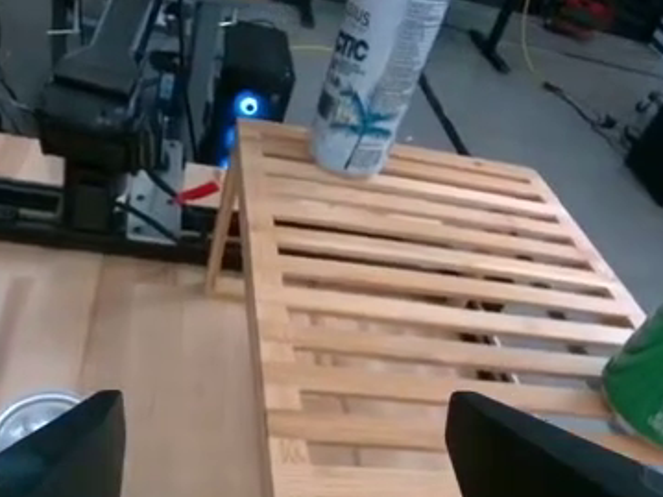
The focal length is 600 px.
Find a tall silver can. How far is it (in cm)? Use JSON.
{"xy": [390, 26], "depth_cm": 34.4}
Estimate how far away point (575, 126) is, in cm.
362.3
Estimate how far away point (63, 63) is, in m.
0.470
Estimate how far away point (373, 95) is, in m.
0.370
